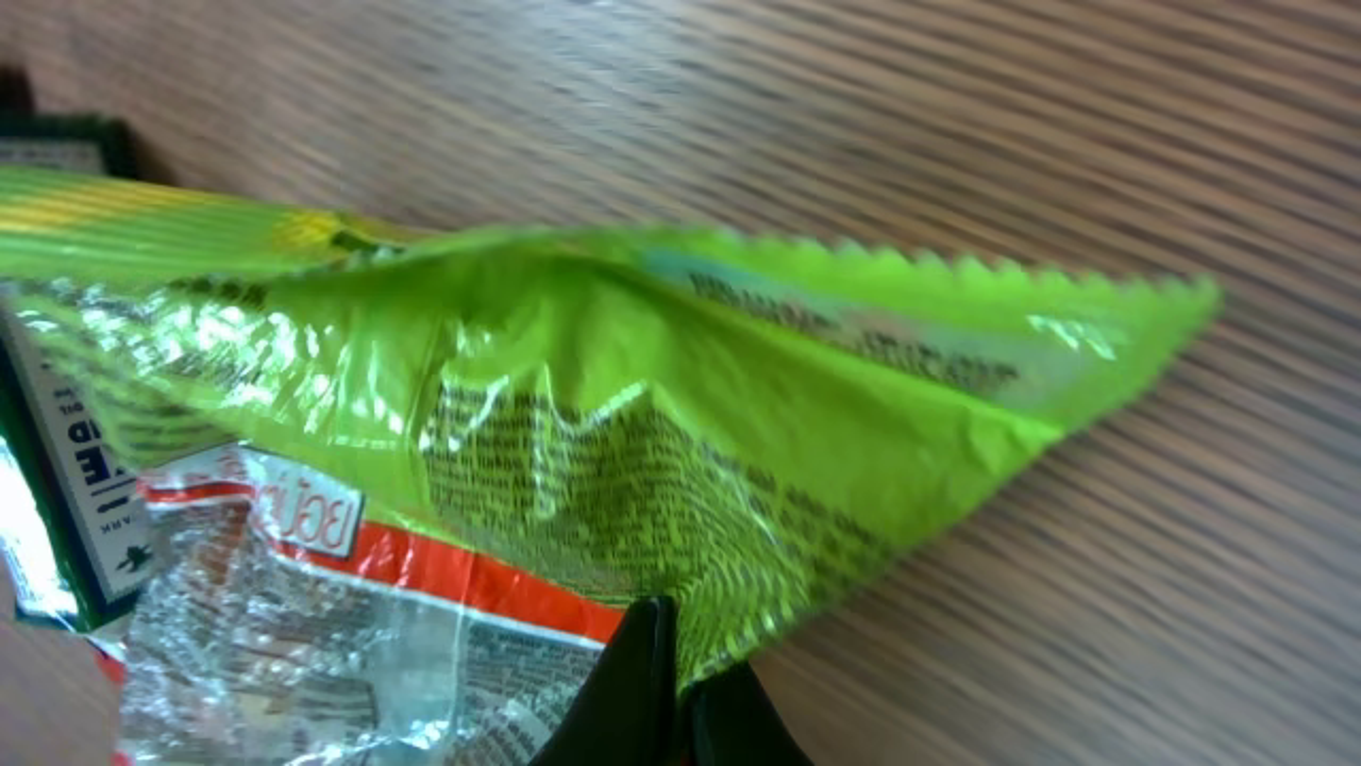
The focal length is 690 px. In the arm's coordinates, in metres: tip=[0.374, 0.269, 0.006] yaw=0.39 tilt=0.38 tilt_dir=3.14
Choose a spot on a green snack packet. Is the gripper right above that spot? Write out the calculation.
Green snack packet: at (692, 413)
Where the gripper would land: (707, 576)
Gap right in the image ≈ 0.004 m
Gap up in the image ≈ 0.034 m
Image right, in the arm's axes = (cos(yaw), sin(yaw)) = (cos(0.39), sin(0.39)) = (0.925, 0.380)
Image up, in the arm's axes = (-sin(yaw), cos(yaw)) = (-0.380, 0.925)
Move = gap right × image right + gap up × image up = 0.004 × (0.925, 0.380) + 0.034 × (-0.380, 0.925) = (-0.009, 0.033) m
Target = tip + move = (0.374, 0.269) + (-0.009, 0.033) = (0.365, 0.302) m
Distance to move = √((-0.009)² + 0.033²) = 0.034 m
Lined up (within 0.02 m)? 0.034 ≥ 0.02, so no
